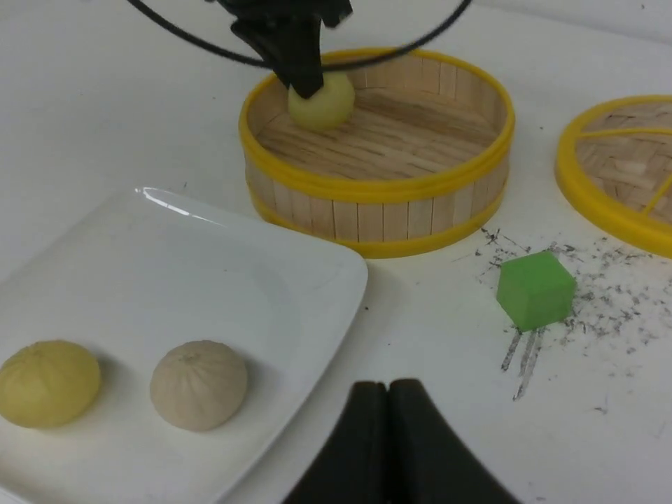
Depth reading at the spot at [417, 295], in centimetres? Tell me briefly.
Estimated at 44.5 cm.
Quick one: depth of the spot at [74, 213], in centimetres? Tell me briefly.
55.3 cm from the camera.
Find the distance between the spot at [299, 280] and the camera. [centimetres] Tell me briefly.
Somewhere near 45.2 cm.
Tell me how far it is between the spot at [579, 325] and the spot at [282, 343]. [centimetres] Tell me briefly.
19.5 cm
Given the spot at [24, 129] and the spot at [282, 343], return the one closer to the camera. Tell me briefly.
That's the spot at [282, 343].
